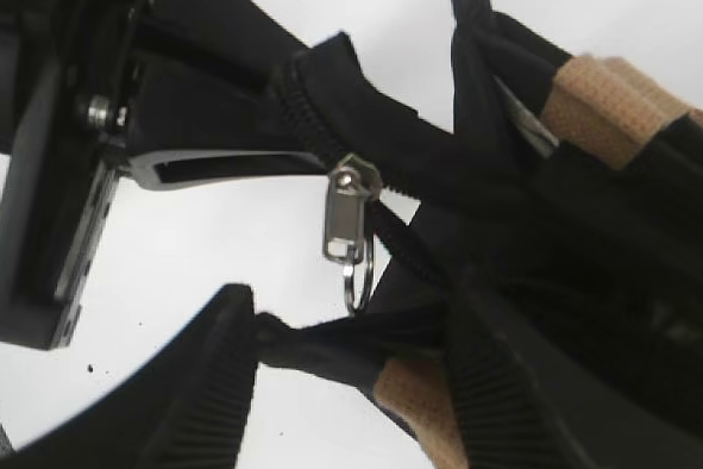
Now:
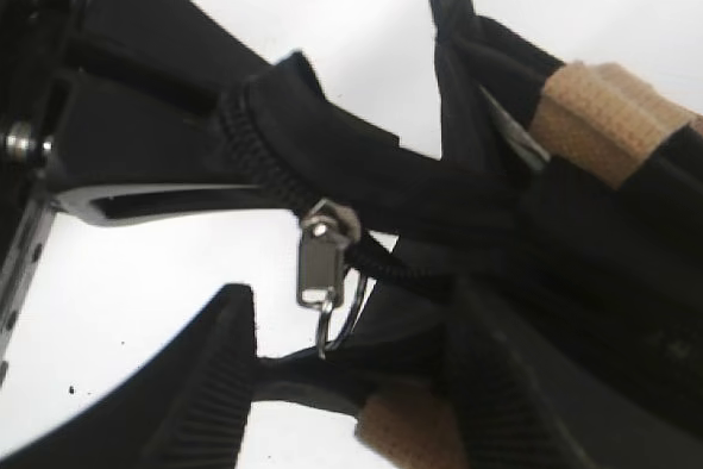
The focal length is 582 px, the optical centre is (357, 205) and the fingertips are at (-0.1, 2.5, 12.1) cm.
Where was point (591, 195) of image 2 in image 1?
[597, 177]
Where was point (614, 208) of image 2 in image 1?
[618, 190]
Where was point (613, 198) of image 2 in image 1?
[617, 180]
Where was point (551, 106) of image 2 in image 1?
[561, 94]
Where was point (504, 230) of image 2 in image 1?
[517, 207]
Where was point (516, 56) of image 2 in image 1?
[530, 48]
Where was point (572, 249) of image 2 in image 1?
[579, 224]
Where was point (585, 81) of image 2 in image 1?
[593, 71]
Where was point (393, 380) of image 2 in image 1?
[407, 348]
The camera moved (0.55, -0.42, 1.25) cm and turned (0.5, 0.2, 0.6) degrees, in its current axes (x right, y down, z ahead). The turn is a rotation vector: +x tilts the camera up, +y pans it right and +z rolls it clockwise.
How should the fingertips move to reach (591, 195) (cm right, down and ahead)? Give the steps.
Same point in image 1: (597, 177)
Lens distortion: small
Without the rotation = (597, 177) rotated by (-0.5, -0.2, -0.6) degrees = (594, 180)
Parallax in y = 180 - 195 = -15 px
Pixels from centre = 180 - 205 = -25 px
Depth = (focal length × move down - pixels from centre × move ahead) / parallax = (582 × (-0.42) - (-25) × 1.25) / (-15) = (-244.44 - (-31.25)) / (-15) = -213.19 / (-15) = 14.2 cm
Right of the camera = (x - centre x) × depth / focal length = (591 - 357) × 14.2 / 582 = 5.7 cm
Down from the camera = (y - centre y) × depth / focal length = (195 - 205) × 14.2 / 582 = -0.2 cm
From the fingertips = (right, down, depth) - fingertips = (5.7, -0.2, 14.2) - (-0.1, 2.5, 12.1) = (5.8, -2.7, 2.1) cm
Between the fingers? no
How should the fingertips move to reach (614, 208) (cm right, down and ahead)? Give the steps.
Same point in image 1: (618, 190)
Lens distortion: small
Without the rotation = (618, 190) rotated by (-0.5, -0.2, -0.6) degrees = (615, 192)
Parallax in y = 192 - 208 = -16 px
Pixels from centre = 192 - 205 = -13 px
Depth = (focal length × move down - pixels from centre × move ahead) / parallax = (582 × (-0.42) - (-13) × 1.25) / (-16) = (-244.44 - (-16.25)) / (-16) = -228.19 / (-16) = 14.3 cm
Right of the camera = (x - centre x) × depth / focal length = (614 - 357) × 14.3 / 582 = 6.3 cm
Down from the camera = (y - centre y) × depth / focal length = (208 - 205) × 14.3 / 582 = 0.1 cm
From the fingertips = (right, down, depth) - fingertips = (6.3, 0.1, 14.3) - (-0.1, 2.5, 12.1) = (6.4, -2.4, 2.2) cm
Between the fingers? no
